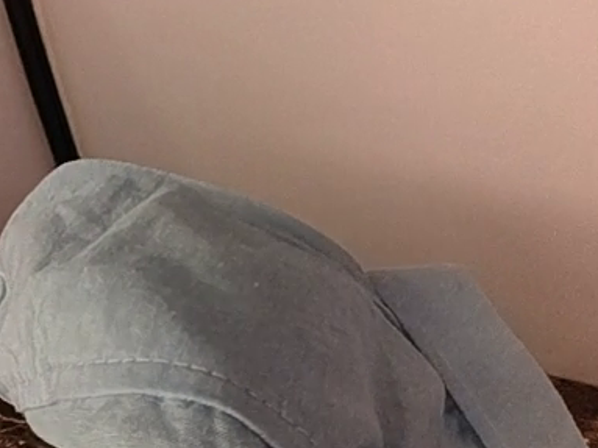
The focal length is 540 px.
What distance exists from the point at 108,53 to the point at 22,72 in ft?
0.552

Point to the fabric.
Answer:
(216,323)

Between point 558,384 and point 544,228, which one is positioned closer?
point 544,228

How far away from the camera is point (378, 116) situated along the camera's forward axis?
548 millimetres

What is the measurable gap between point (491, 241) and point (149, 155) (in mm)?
468

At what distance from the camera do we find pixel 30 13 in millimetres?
664

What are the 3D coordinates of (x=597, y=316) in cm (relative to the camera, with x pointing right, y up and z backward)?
(34.7, -10.3, -54.9)

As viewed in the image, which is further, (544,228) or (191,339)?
(544,228)

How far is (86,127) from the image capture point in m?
0.755

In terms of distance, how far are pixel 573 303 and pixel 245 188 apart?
1.400 feet

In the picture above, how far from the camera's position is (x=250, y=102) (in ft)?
1.989

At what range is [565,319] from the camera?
1.871 feet

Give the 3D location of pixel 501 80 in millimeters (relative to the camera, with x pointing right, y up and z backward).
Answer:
(193, 133, -468)

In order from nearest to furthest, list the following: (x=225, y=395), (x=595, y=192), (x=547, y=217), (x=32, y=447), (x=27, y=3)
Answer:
(x=225, y=395) < (x=595, y=192) < (x=547, y=217) < (x=32, y=447) < (x=27, y=3)

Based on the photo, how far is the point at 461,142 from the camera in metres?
0.522

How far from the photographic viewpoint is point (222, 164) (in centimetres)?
67.7

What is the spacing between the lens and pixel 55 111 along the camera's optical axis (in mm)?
750

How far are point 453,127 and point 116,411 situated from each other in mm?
486
